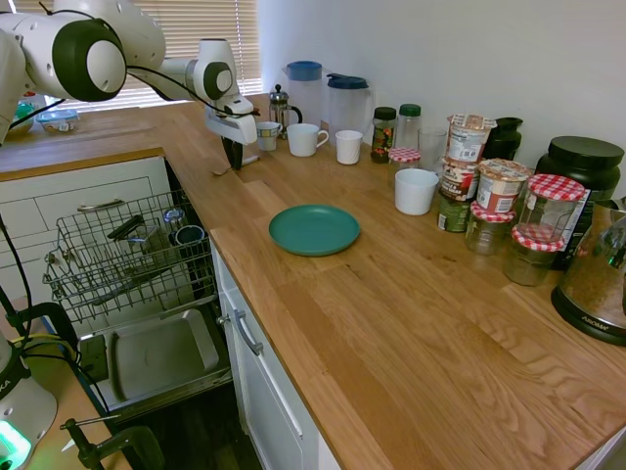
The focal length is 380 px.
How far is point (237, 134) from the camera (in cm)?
103.0
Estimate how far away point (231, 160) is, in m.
1.142
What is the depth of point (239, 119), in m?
0.985
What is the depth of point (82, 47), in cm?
50.0
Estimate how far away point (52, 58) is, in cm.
50.0
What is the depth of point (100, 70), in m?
0.521
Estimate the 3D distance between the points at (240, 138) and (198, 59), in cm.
21.8
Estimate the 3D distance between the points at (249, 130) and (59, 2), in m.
0.493
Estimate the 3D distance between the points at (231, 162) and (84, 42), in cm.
64.7
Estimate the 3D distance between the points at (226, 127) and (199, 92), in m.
0.170
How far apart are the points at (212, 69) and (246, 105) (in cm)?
13.8
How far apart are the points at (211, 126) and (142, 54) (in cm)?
44.4
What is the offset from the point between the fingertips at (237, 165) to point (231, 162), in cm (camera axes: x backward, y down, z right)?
0.0, -1.2, -1.8
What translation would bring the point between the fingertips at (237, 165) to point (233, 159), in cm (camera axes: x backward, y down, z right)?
-0.1, -2.1, -1.2
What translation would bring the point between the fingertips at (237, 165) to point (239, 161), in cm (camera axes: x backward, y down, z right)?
3.5, -0.8, 1.3
